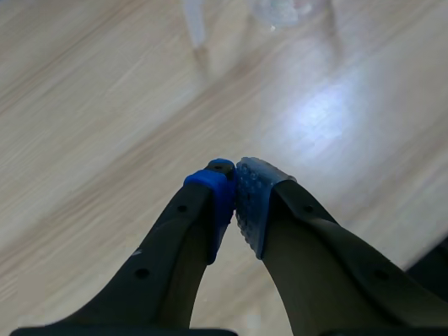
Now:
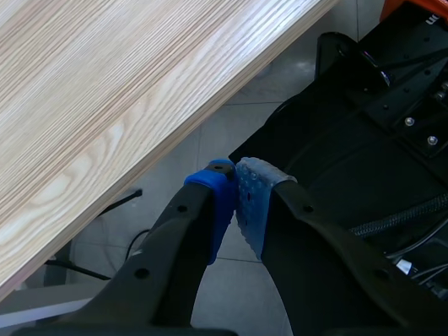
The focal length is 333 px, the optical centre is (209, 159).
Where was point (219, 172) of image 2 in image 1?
on the gripper
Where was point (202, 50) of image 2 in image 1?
hidden
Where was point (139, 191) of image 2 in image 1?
hidden
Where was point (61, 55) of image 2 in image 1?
hidden
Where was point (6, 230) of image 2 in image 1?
out of view
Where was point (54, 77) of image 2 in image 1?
hidden
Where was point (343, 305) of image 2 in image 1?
on the gripper
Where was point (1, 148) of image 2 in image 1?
hidden
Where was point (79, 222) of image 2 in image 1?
out of view
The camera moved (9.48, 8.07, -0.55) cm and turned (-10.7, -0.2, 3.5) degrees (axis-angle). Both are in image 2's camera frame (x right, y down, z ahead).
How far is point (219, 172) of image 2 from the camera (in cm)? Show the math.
Match in image 1: it moves with the camera, so can't triangulate
Depth by eye ≈ 11.5 cm
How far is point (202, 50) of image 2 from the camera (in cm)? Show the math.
Match in image 1: hidden, so can't triangulate
Depth by eye ≈ 22.1 cm
